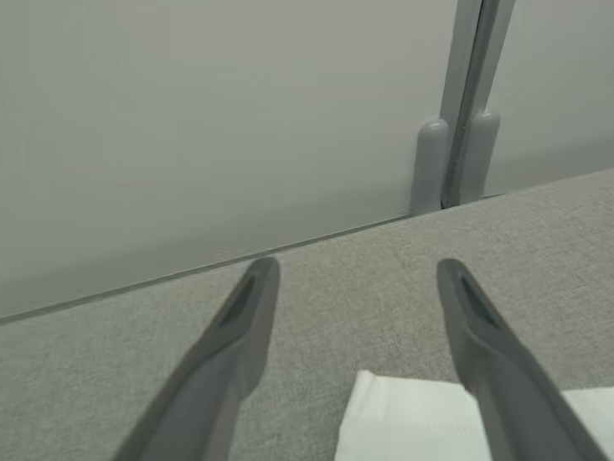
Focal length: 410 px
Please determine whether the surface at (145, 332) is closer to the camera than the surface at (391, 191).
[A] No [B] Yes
B
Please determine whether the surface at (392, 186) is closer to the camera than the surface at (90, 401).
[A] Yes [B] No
B
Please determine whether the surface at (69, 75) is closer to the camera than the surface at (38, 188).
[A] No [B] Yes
B
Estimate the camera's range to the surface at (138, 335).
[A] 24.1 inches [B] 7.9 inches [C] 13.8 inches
B
